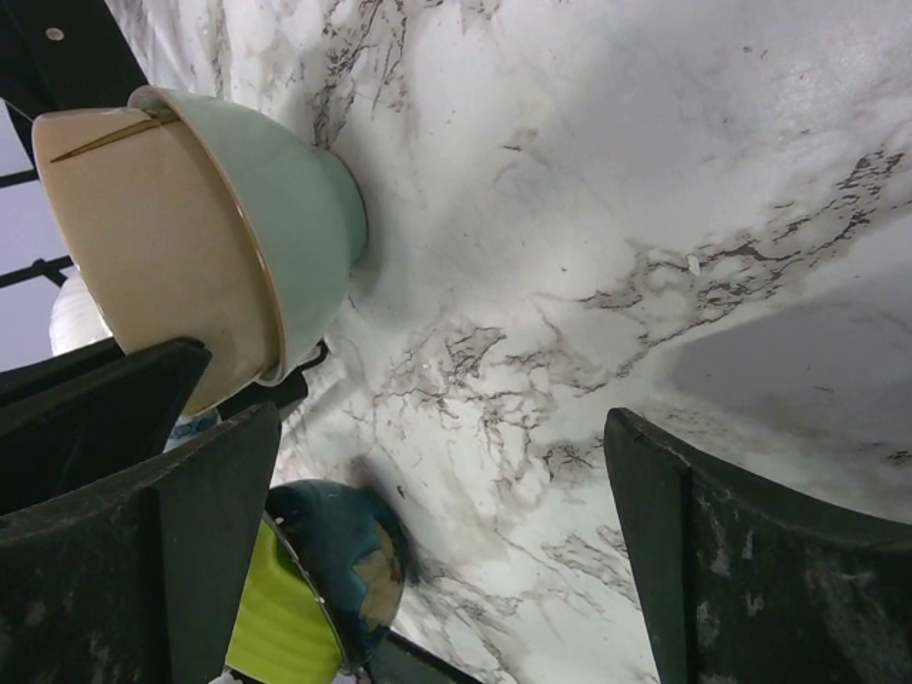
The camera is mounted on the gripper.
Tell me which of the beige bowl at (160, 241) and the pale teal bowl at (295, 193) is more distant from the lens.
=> The pale teal bowl.
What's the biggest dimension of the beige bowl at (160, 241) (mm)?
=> 100 millimeters.
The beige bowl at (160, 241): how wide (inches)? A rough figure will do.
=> 2 inches.
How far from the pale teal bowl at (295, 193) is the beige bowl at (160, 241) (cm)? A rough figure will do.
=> 5 centimeters.
